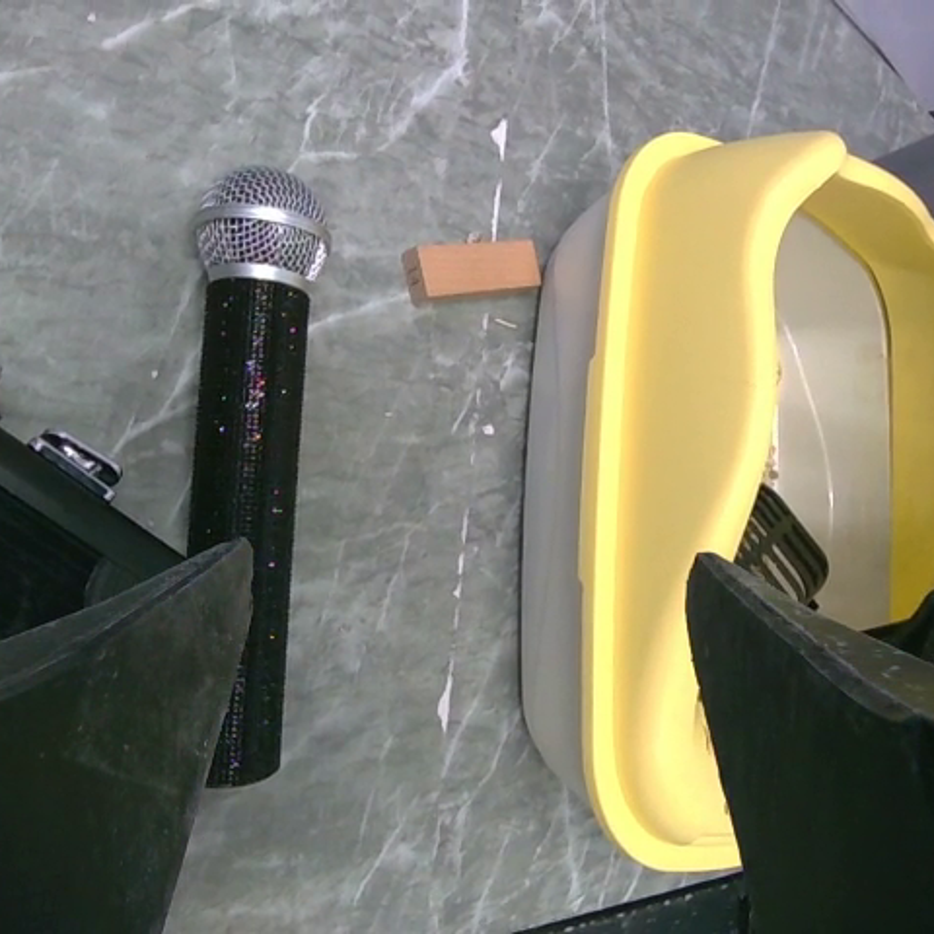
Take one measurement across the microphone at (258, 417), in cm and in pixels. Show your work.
Physical span: about 22.5 cm
Opposite edges: (251, 781), (264, 169)
Span in pixels = sqrt((264 - 251)^2 + (781 - 169)^2) = 612 px
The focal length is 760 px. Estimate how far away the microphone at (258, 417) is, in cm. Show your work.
Depth = focal length * physical span / span in pixels = 760 * 22.5 / 612 = 27.9 cm
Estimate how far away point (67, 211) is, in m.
0.28
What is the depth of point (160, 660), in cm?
10.9
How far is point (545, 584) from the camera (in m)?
0.37
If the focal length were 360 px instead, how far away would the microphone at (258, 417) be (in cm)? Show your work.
Depth = focal length * physical span / span in pixels = 360 * 22.5 / 612 = 13.2 cm
